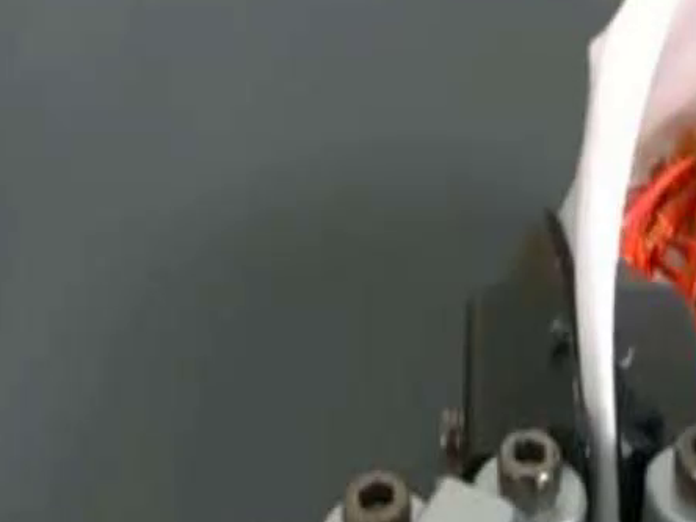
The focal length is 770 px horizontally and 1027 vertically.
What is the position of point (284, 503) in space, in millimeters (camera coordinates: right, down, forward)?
(-20, 62, 267)

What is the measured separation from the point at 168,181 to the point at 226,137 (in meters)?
0.027

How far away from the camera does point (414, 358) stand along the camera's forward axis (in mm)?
292

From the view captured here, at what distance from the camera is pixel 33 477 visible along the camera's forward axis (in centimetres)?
26.8

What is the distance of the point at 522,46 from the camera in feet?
1.194

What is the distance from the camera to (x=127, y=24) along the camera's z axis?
350mm

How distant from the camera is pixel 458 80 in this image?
0.352 m

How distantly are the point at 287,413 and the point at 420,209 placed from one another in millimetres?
87

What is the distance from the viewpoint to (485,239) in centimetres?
31.6

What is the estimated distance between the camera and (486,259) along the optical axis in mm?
312

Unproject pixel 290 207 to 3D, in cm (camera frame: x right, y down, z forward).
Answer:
(-2.1, -1.6, 31.7)

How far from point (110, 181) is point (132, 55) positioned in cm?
4.9

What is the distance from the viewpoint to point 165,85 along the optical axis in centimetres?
33.8

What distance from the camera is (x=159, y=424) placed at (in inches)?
10.91

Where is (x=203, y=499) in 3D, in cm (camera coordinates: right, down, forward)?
(-4.7, 6.0, 26.7)

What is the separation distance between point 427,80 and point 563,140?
0.066 meters

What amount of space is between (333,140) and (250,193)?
0.040 metres

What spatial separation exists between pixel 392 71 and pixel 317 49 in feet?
0.113
